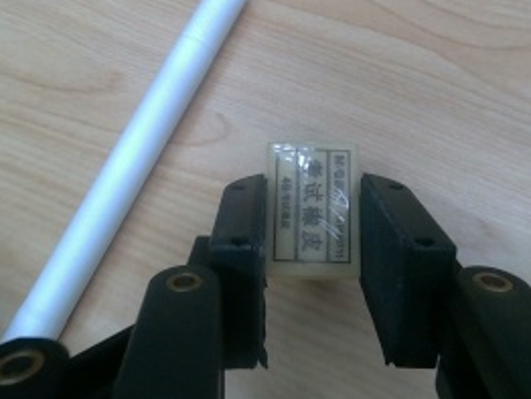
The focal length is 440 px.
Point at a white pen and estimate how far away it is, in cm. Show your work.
Pixel: (43, 312)
Opposite edges: (113, 152), (148, 173)
Apparent size = √((148 − 113)² + (173 − 152)²) = 41 px
Physical size ≈ 1.2 cm
Depth = focal length × physical size / apparent size = 440 × 1.2 / 41 = 12.9 cm
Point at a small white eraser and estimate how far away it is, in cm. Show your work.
Pixel: (313, 169)
Opposite edges: (312, 144), (312, 278)
Apparent size = 278 − 144 = 134 px
Physical size ≈ 3.2 cm
Depth = focal length × physical size / apparent size = 440 × 3.2 / 134 = 10.5 cm
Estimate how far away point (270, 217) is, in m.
0.101
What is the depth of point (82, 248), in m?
0.122
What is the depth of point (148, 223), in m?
0.133
